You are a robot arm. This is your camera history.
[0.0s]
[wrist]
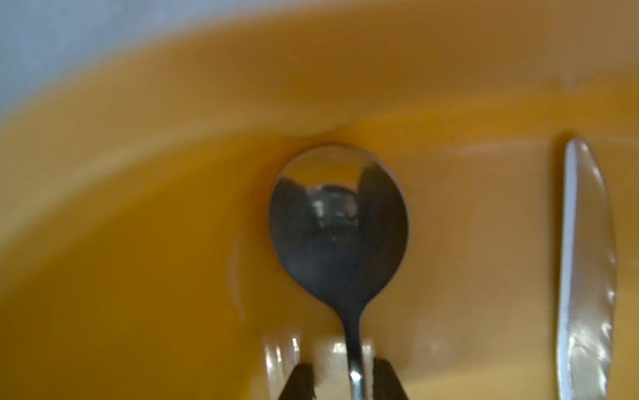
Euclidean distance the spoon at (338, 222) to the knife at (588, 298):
7.4 centimetres
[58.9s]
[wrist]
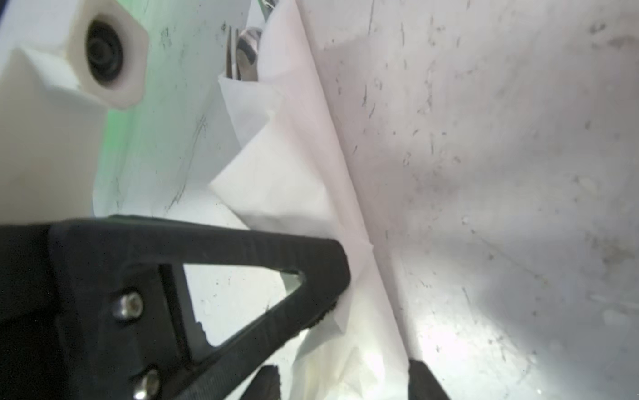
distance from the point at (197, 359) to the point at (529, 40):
14.2 centimetres
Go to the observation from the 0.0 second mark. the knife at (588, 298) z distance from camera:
8.1 centimetres
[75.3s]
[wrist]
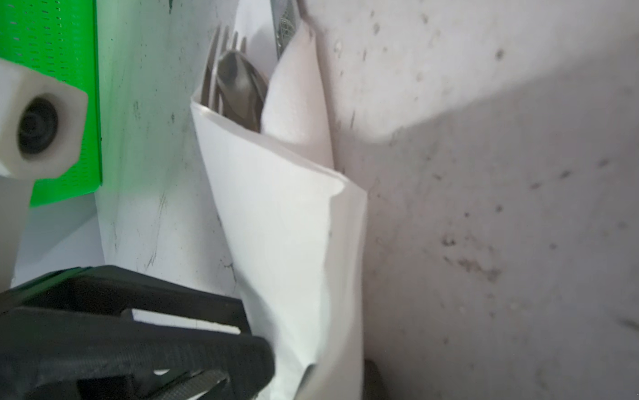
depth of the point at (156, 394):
13.0 centimetres
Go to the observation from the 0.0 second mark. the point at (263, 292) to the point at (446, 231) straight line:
5.4 centimetres
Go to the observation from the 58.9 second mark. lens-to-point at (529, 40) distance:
8.8 centimetres
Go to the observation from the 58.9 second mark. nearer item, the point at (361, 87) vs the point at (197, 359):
the point at (197, 359)
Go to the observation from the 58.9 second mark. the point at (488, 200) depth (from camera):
10.2 centimetres
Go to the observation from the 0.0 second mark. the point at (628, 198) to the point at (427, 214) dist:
5.1 centimetres
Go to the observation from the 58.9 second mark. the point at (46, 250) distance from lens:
7.9 centimetres
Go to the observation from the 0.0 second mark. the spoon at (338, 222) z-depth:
7.8 centimetres
